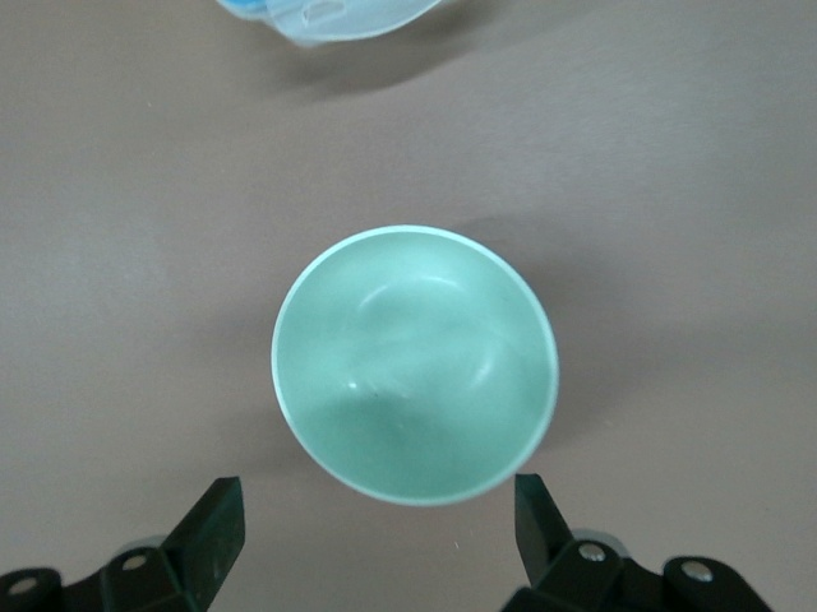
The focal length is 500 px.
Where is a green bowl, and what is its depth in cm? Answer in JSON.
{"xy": [415, 364], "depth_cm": 27.9}
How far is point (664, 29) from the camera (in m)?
0.234
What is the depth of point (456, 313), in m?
0.269
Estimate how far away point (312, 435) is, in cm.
25.9
